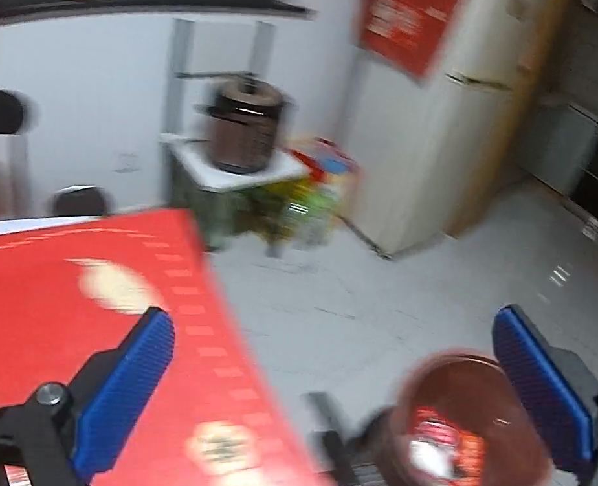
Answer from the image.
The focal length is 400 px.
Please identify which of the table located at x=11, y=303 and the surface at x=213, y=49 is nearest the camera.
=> table located at x=11, y=303
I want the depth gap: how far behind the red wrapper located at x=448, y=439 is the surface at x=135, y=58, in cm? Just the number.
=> 59.9
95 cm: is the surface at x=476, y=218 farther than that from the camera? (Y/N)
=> Y
